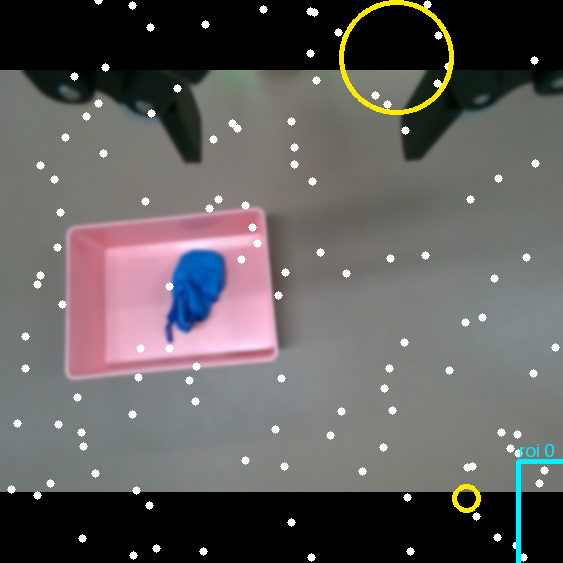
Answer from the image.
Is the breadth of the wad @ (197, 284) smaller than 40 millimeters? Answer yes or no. No.
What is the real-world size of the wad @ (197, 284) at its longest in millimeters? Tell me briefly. Roughly 142 millimeters.
